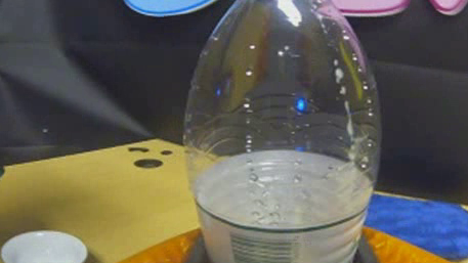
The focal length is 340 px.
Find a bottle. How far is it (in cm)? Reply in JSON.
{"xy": [281, 123], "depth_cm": 9.0}
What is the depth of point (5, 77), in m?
0.676
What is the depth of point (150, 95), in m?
0.718
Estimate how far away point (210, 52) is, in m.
0.098
